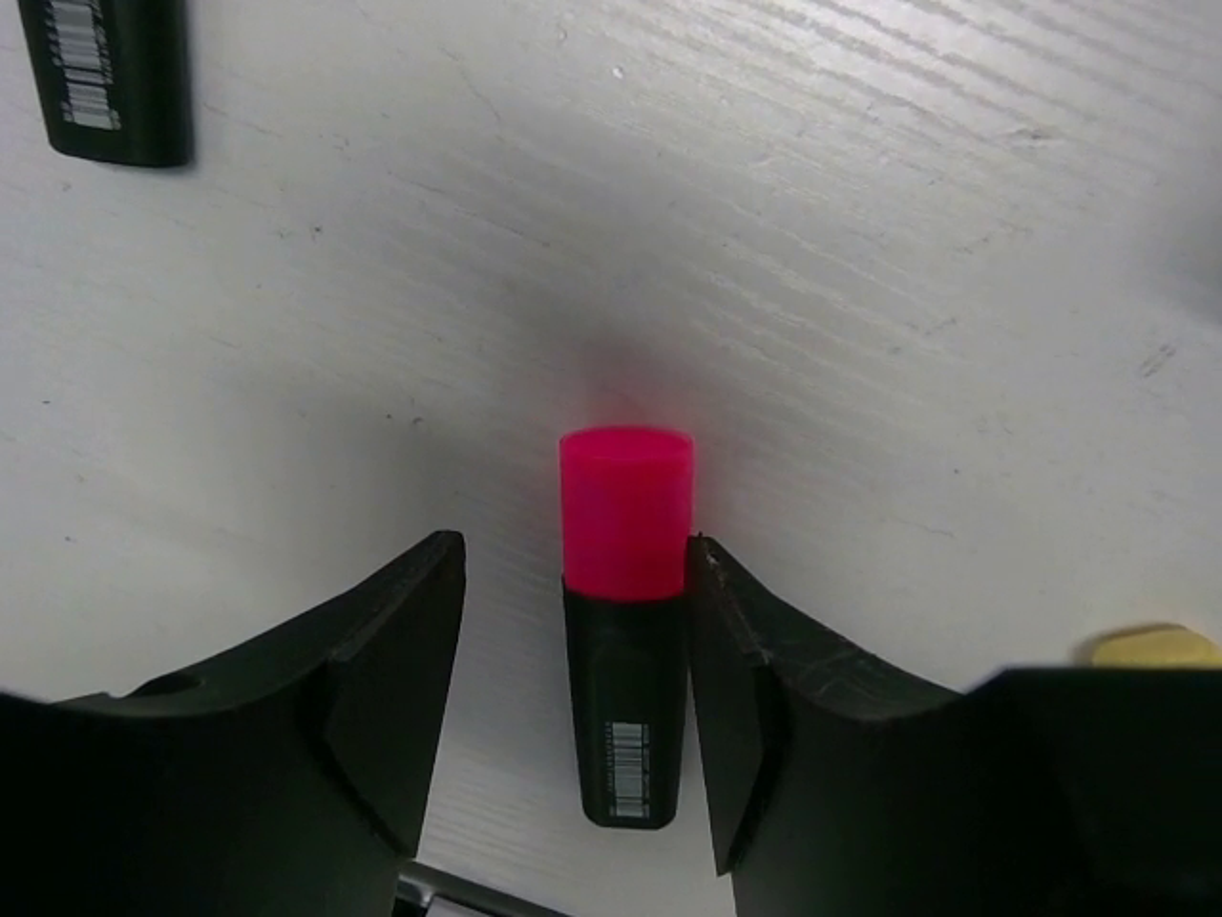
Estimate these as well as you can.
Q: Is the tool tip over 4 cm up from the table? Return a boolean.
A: False.
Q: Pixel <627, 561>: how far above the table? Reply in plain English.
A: It's 1.7 cm up.
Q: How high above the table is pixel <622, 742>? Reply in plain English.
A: It's 1.5 cm up.
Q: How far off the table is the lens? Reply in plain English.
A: It's 14.3 cm up.
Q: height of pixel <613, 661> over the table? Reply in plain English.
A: It's 1.6 cm up.
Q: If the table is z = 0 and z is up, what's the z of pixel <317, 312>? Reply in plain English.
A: It's 0.0 cm up.
